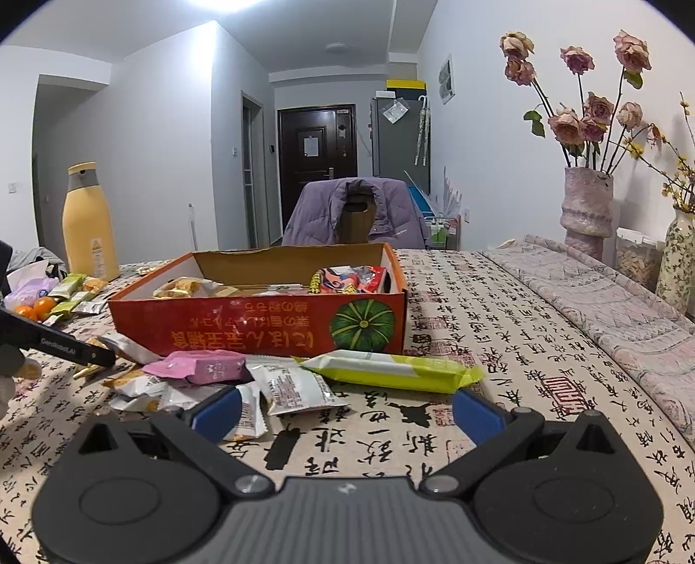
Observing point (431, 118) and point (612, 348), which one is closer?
point (612, 348)

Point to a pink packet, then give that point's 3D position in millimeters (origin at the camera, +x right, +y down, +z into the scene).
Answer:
(200,367), at (-112, 40, 225)

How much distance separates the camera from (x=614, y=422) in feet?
0.621

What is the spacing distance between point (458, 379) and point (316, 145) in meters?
4.859

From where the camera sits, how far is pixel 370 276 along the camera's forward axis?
1.277 feet

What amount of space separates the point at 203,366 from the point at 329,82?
4.988 metres

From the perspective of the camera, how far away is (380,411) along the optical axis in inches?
9.46

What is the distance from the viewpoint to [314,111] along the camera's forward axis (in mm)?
4107

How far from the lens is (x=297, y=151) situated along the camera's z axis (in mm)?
4367

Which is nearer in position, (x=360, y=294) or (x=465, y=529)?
(x=465, y=529)

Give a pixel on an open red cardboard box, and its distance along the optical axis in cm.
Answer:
(260, 329), 29.7 cm

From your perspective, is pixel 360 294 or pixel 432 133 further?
pixel 432 133

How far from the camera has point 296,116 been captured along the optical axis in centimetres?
414.5

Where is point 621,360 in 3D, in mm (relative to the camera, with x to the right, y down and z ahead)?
(296, 51, 254)

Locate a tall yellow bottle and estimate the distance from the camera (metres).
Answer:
(88, 221), 0.551 metres

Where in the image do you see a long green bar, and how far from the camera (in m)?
(391,370), 0.244 m

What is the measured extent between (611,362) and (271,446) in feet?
1.157

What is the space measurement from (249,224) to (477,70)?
3003mm

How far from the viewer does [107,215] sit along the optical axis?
605mm

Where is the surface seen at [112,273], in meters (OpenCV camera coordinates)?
(-0.585, -0.100, 0.643)

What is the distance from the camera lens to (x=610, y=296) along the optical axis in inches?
16.10
